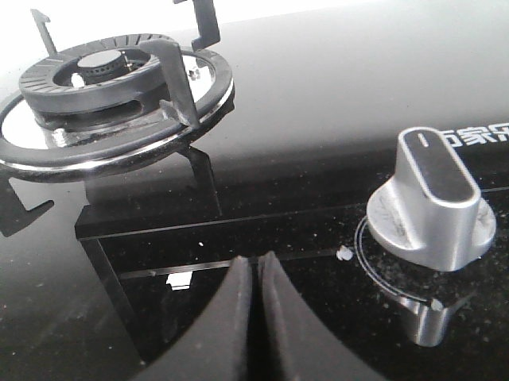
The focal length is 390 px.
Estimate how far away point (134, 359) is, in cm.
12.8
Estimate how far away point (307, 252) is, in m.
0.155
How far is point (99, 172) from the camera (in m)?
0.228
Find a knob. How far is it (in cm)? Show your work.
Position in the image: (430, 217)
Edges: (411, 261), (459, 158)
Apparent span = sqrt((459 - 411)^2 + (261 - 158)^2) = 114 px
Physical span: about 3.8 cm
Depth = focal length * physical span / apparent span = 390 * 3.8 / 114 = 13.0 cm
